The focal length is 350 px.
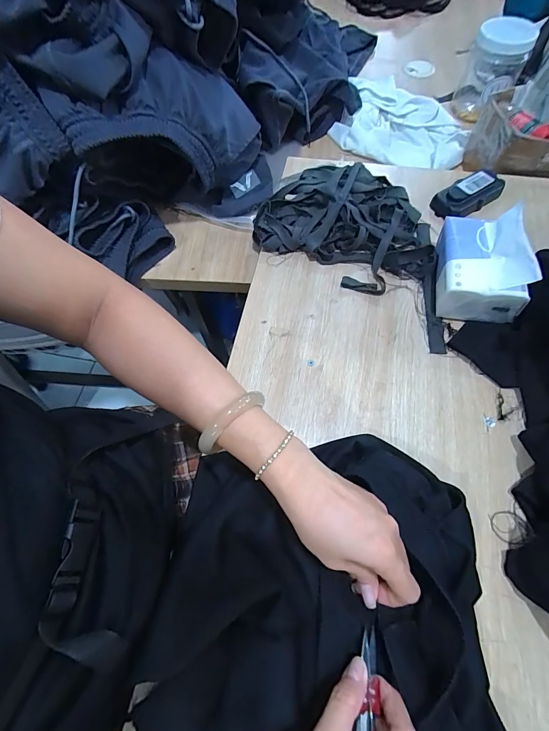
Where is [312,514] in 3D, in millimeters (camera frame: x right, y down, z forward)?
(29, 113, 262)

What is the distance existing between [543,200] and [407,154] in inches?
9.72

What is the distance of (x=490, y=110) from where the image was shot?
1.785ft

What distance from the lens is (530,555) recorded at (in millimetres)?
303

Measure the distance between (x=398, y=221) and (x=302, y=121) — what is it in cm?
30.8

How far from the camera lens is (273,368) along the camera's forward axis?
1.371 feet

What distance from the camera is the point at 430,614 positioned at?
0.944ft

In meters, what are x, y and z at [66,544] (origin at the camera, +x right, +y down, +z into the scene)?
(-0.152, 0.131, 0.254)

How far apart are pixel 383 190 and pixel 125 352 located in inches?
15.31

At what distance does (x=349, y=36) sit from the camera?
76.3 centimetres

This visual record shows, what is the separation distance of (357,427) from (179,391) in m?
0.203

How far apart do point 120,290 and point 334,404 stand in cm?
24.8

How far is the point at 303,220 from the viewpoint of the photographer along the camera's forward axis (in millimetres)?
482

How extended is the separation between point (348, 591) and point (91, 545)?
0.220 m

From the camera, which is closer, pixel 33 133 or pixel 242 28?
pixel 33 133

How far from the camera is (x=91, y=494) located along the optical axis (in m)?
0.293

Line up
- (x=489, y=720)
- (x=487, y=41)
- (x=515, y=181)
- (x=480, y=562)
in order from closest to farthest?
1. (x=489, y=720)
2. (x=480, y=562)
3. (x=515, y=181)
4. (x=487, y=41)

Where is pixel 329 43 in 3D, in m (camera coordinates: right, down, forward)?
(0.116, -0.683, 0.735)

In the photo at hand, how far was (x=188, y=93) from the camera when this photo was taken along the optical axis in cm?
44.6

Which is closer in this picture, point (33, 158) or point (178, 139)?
point (33, 158)

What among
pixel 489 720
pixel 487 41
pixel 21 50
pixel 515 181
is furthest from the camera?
pixel 487 41

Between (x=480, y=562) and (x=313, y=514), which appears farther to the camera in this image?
(x=480, y=562)

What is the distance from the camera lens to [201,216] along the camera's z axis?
1.915ft
